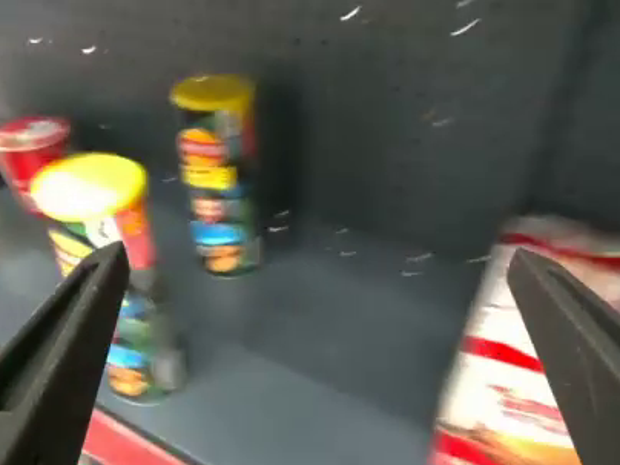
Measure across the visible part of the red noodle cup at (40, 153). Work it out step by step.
Real size ~ 8.3 cm
Endpoints: (6, 177), (70, 134)
Apparent size = sqrt((70 - 6)**2 + (177 - 134)**2) = 77 px
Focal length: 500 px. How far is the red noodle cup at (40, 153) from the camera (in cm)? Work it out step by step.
Distance = focal length * real size / apparent size = 500 * 8.3 / 77 = 53.9 cm
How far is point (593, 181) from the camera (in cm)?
38.8
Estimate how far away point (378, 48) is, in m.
0.432
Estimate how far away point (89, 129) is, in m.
0.734
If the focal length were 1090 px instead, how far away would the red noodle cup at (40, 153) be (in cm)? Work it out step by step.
Distance = focal length * real size / apparent size = 1090 * 8.3 / 77 = 117.5 cm
